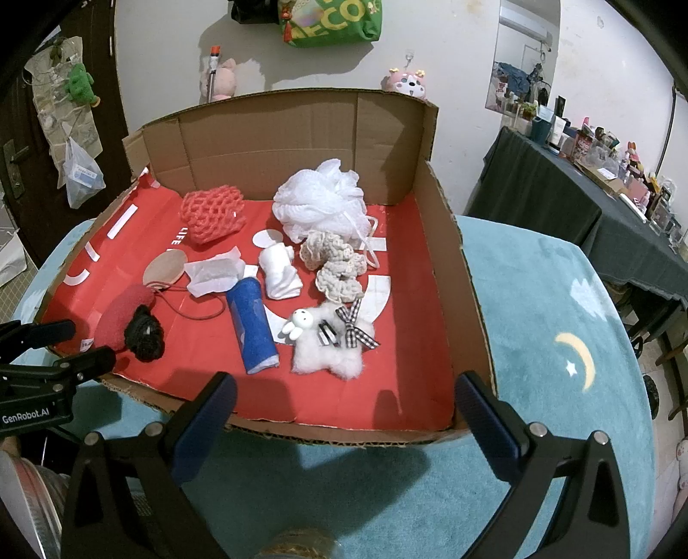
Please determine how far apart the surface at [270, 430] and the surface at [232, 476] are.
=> 5.6 cm
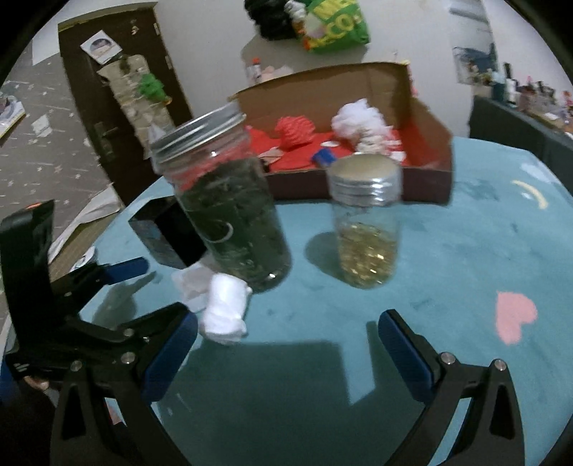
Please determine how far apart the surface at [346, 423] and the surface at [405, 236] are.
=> 14.5 cm
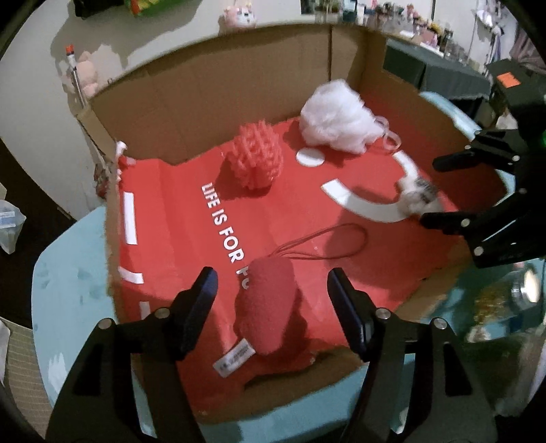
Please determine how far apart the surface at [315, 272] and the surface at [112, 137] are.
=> 24.3 cm
